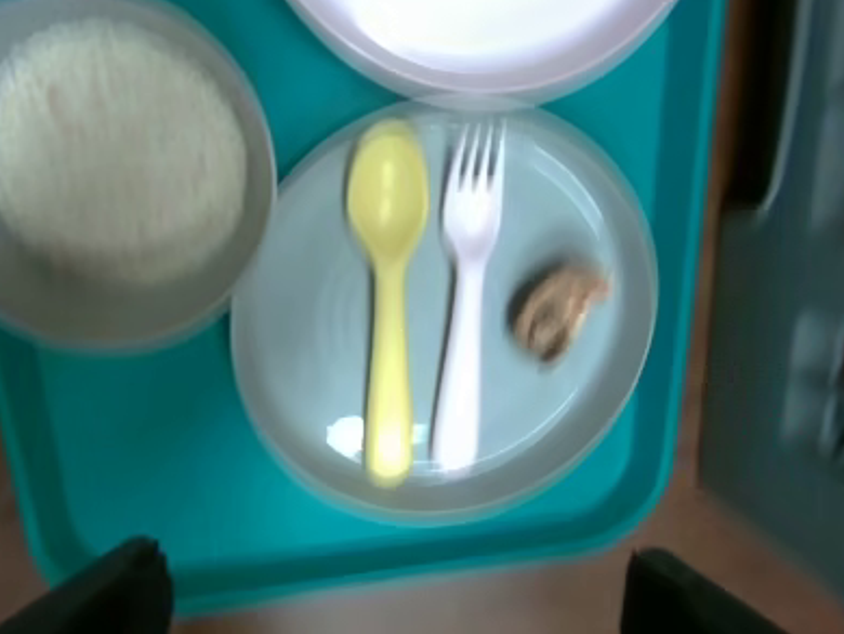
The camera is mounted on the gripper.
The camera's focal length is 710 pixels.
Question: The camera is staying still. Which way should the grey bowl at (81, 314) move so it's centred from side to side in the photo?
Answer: Right.

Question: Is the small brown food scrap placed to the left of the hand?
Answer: No.

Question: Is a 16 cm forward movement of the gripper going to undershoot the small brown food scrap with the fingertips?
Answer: Yes.

